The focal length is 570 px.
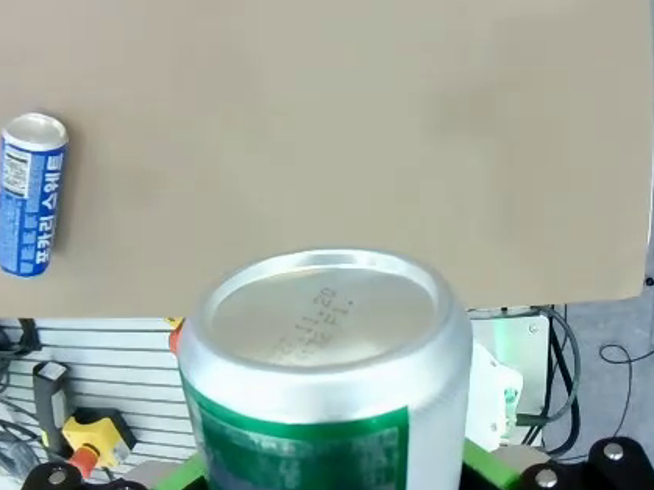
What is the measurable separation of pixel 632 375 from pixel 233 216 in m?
1.471

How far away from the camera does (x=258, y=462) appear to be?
0.266ft

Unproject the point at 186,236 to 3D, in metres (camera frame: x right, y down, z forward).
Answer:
(-0.110, -0.007, 0.433)

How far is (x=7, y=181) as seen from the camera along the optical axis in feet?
1.252

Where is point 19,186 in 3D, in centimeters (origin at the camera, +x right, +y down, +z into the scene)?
(-23.3, -4.4, 38.2)

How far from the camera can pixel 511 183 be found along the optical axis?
36.0 cm

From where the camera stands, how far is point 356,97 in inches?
13.91

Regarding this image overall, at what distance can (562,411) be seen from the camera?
0.563 metres

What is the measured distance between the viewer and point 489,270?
0.395 meters

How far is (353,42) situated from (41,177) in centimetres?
25.0

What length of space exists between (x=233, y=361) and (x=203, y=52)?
1.047 ft

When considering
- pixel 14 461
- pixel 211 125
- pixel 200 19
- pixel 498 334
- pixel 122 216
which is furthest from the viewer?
pixel 14 461

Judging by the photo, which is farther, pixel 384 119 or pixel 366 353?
pixel 384 119

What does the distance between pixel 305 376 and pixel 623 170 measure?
33.8cm

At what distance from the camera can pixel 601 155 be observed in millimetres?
338

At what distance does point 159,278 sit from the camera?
45.9 centimetres

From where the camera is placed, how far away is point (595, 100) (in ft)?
1.057

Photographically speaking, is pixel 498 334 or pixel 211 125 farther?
pixel 498 334

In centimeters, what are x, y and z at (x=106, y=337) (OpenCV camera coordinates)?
(-28.4, 12.2, 68.4)

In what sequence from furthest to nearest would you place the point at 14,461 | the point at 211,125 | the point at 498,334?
the point at 14,461
the point at 498,334
the point at 211,125

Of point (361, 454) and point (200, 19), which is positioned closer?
point (361, 454)

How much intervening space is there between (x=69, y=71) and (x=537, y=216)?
14.07 inches

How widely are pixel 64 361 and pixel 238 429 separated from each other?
75.7cm
